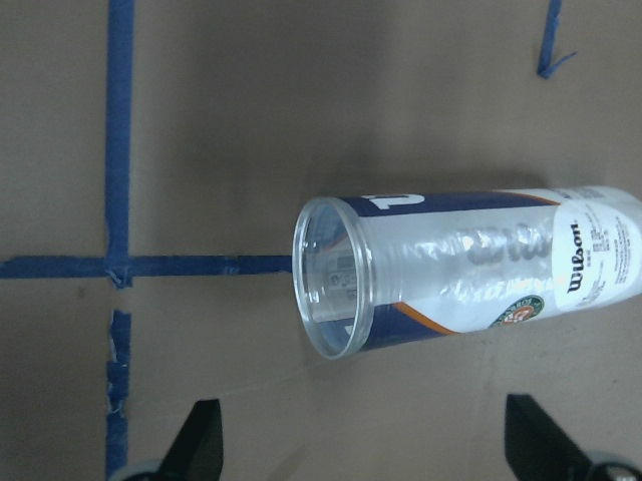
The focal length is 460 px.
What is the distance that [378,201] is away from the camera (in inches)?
8.19

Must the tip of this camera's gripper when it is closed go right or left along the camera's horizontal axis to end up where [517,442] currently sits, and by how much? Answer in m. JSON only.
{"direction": "right", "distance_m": 0.045}

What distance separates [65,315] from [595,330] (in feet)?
1.229

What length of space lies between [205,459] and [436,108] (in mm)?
217

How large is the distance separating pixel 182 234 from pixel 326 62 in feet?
0.367

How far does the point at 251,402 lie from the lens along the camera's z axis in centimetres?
25.8

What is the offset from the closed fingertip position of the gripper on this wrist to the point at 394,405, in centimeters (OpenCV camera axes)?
(3.3, 5.0, 14.1)

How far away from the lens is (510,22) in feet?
0.899

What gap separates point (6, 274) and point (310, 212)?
0.440 feet

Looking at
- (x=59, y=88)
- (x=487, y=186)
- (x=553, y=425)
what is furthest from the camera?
(x=487, y=186)

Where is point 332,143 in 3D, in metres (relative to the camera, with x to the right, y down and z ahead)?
(0.004, -0.051, 0.245)

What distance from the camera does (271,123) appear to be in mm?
229

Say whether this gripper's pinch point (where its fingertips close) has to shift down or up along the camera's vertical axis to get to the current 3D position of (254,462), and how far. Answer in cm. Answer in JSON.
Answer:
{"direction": "down", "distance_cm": 7.0}

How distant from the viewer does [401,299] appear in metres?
0.192

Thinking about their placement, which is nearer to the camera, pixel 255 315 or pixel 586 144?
pixel 255 315

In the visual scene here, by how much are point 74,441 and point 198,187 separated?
5.36 inches

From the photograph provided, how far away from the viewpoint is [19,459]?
214mm

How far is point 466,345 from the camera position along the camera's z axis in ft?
1.040

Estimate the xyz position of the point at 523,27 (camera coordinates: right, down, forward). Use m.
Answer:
(0.119, -0.128, 0.279)

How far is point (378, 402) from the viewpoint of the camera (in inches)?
11.64

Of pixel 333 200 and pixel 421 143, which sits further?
pixel 421 143

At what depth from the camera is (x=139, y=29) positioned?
0.648ft

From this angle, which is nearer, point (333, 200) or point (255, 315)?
point (333, 200)

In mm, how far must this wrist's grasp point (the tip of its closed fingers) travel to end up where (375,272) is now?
53

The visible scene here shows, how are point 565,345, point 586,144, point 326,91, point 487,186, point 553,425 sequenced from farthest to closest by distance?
point 565,345
point 586,144
point 487,186
point 326,91
point 553,425

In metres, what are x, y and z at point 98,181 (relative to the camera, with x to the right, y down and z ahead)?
(-0.099, -0.025, 0.203)

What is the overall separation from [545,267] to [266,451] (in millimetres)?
184
